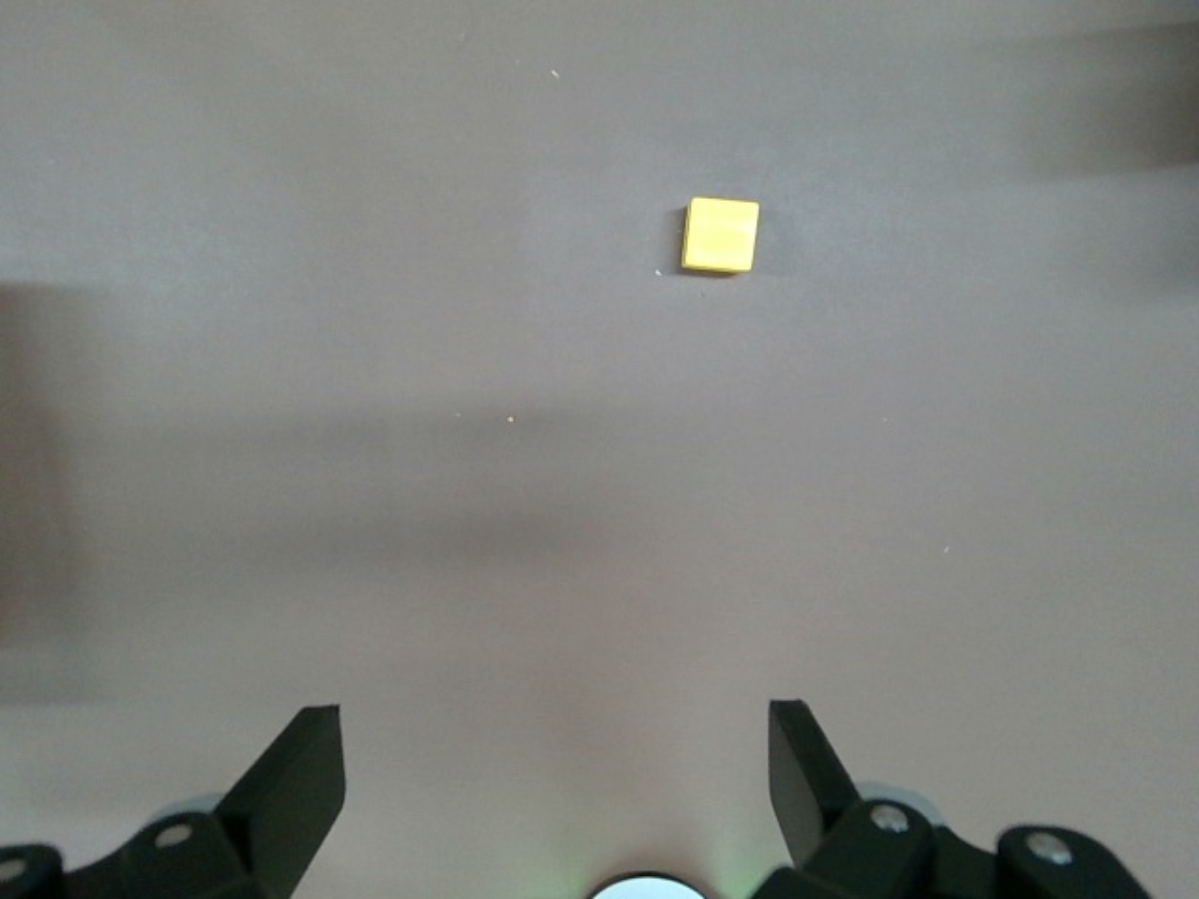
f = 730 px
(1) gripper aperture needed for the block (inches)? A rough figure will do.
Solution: 2
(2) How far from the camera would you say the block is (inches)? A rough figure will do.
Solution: 21
